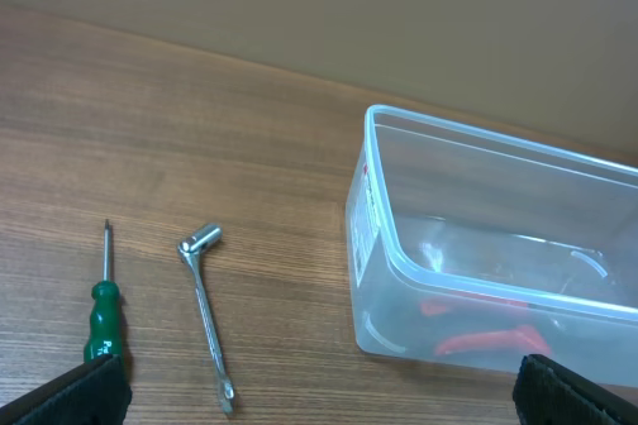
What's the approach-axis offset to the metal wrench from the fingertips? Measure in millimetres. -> 193
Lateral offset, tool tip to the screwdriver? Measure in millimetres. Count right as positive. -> -119
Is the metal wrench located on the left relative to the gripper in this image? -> yes
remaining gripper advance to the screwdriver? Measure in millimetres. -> 100
